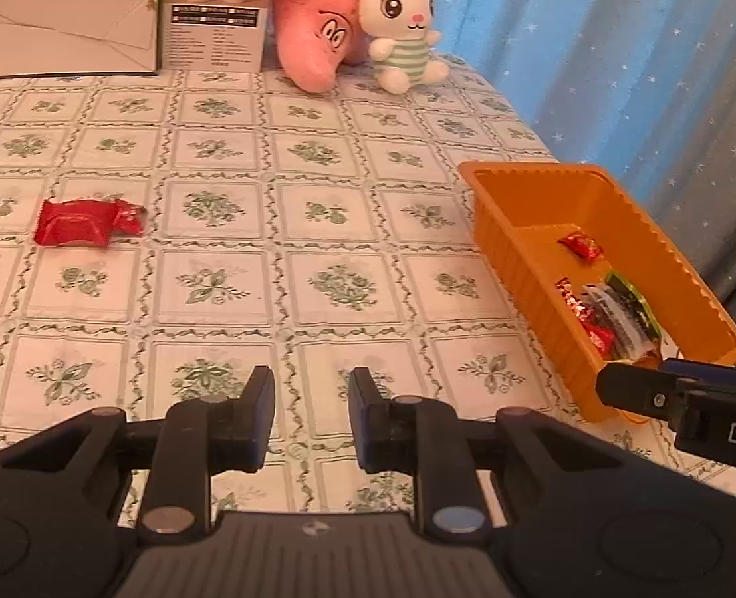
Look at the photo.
the point at (693, 258) observed depth (m): 1.12
the point at (298, 349) camera range (m): 0.34
farthest of the point at (188, 390) and the point at (136, 461): point at (188, 390)
the point at (94, 2) depth estimate (m): 0.44
